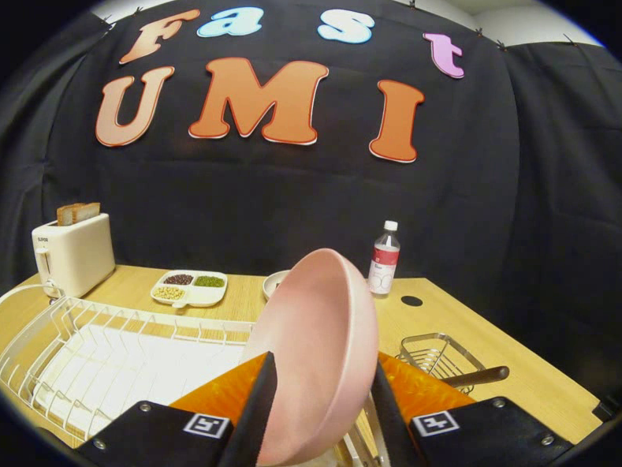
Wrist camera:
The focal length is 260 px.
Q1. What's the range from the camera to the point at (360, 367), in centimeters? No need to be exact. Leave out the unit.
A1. 9

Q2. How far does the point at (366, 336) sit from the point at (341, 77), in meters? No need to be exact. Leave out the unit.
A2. 0.75

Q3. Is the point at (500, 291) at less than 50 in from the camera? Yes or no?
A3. Yes

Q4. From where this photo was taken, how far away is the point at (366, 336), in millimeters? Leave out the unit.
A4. 106

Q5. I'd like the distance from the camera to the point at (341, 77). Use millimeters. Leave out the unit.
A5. 597

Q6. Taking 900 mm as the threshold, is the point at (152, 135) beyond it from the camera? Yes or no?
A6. No

